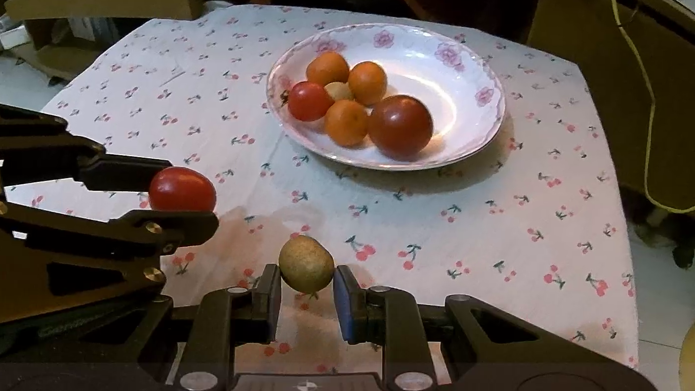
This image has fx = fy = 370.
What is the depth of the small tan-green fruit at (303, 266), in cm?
14.9
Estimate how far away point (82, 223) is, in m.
0.105
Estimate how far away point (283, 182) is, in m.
0.252
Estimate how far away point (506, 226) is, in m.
0.210
